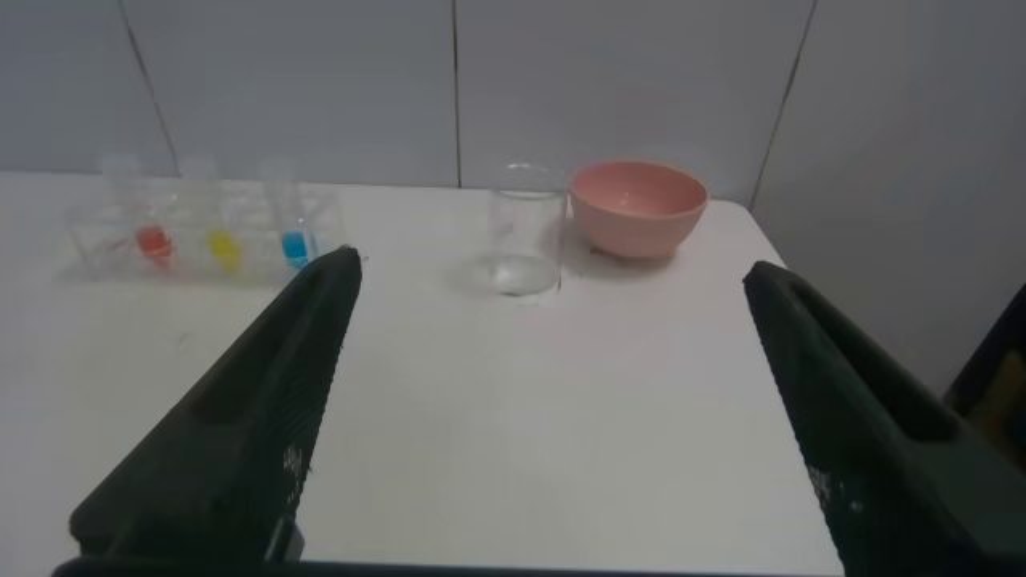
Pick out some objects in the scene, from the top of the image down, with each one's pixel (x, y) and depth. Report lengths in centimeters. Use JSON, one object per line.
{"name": "test tube", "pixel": [202, 193], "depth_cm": 69.9}
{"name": "pink bowl", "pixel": [622, 207], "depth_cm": 61.8}
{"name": "clear glass beaker", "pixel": [526, 220], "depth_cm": 53.6}
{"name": "clear test tube rack", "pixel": [101, 234], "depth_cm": 59.9}

